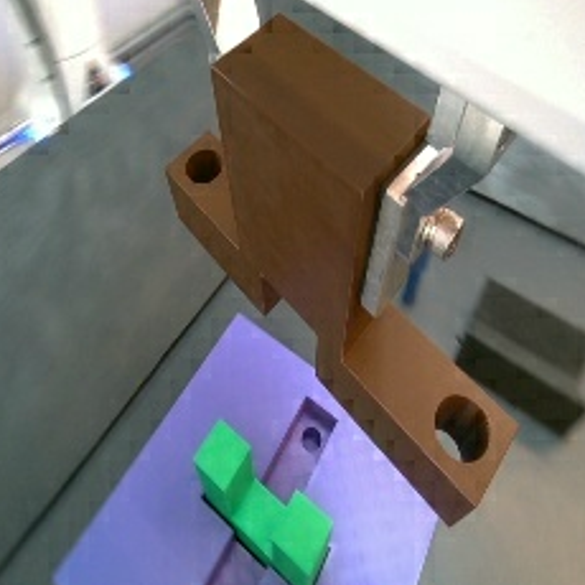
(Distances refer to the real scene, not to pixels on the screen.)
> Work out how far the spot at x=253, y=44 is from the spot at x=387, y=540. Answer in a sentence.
It comes to 28.1 centimeters.
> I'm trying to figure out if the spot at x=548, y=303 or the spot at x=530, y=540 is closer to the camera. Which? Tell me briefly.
The spot at x=530, y=540, I think.
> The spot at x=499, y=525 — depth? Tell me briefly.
Close to 36.3 centimeters.
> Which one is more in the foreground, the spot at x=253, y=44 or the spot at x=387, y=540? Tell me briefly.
the spot at x=253, y=44
